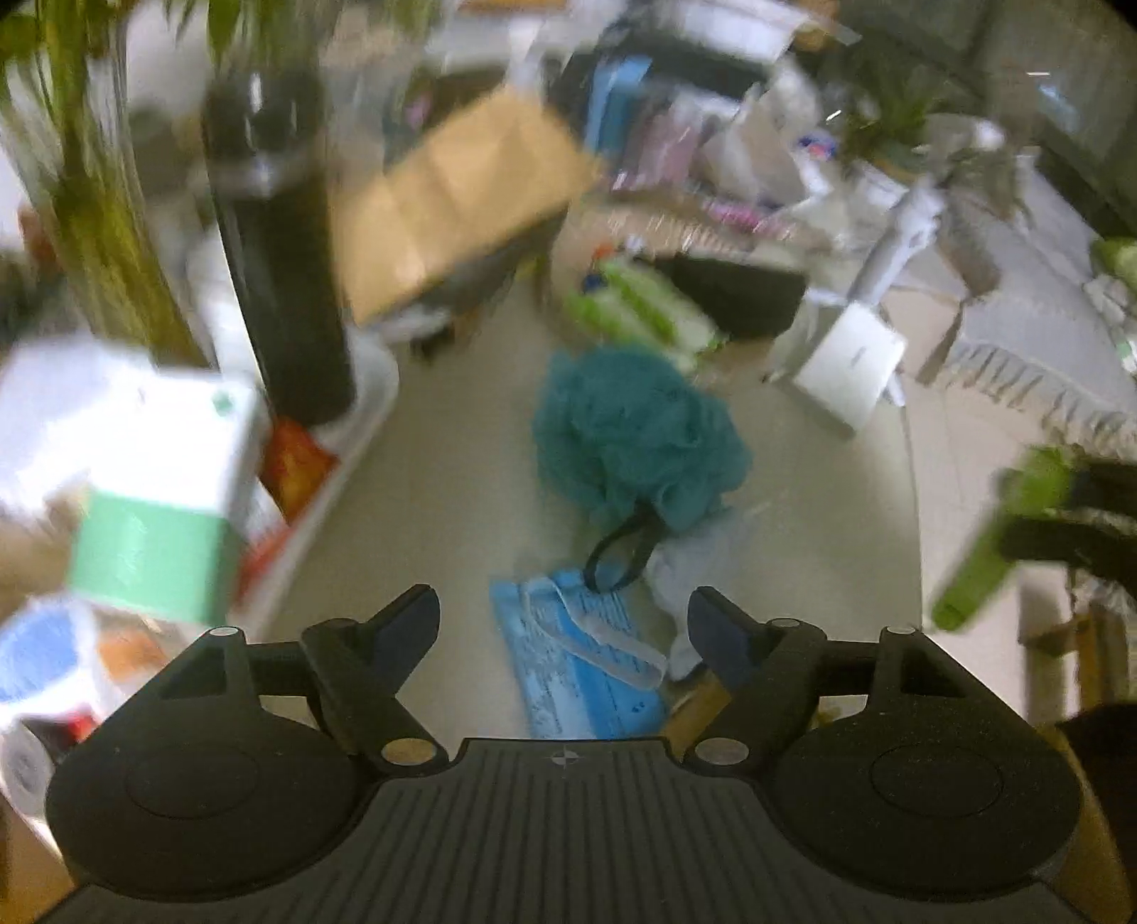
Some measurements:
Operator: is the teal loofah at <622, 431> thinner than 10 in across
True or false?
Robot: True
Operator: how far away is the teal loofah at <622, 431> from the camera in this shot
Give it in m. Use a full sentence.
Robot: Measured from the camera, the teal loofah at <622, 431> is 0.276 m away.
